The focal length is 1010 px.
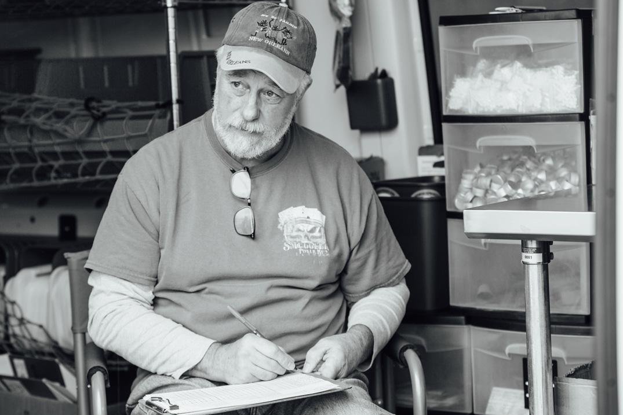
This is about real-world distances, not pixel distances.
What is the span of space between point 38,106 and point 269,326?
1491 mm

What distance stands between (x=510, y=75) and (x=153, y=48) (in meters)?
1.60

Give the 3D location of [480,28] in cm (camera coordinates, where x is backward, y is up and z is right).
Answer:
(-307, 54, 51)

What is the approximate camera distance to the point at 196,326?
2.44 metres

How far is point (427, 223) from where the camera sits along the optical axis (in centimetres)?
316

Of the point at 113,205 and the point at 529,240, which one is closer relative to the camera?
the point at 529,240

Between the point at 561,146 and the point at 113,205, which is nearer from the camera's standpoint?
the point at 113,205

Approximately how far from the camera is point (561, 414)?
2095 mm

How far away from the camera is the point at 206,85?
350 cm

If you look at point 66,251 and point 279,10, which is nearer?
point 279,10

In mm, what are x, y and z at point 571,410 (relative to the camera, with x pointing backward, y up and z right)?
(-2088, -411, 526)

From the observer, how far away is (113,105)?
3369 mm

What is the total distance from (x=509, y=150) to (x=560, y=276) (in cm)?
41

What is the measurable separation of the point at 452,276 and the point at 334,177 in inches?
30.3

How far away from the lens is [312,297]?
2520mm

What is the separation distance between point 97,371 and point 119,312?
0.48 feet

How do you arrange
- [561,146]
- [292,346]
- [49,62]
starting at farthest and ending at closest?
[49,62], [561,146], [292,346]

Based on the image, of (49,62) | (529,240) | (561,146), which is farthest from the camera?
(49,62)

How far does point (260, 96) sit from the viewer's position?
8.12 ft

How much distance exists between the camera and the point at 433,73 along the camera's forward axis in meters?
3.71

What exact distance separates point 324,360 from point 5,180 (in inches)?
66.5

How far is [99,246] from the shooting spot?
8.02 feet

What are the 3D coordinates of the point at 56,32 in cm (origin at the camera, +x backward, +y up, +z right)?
(-418, 73, -107)
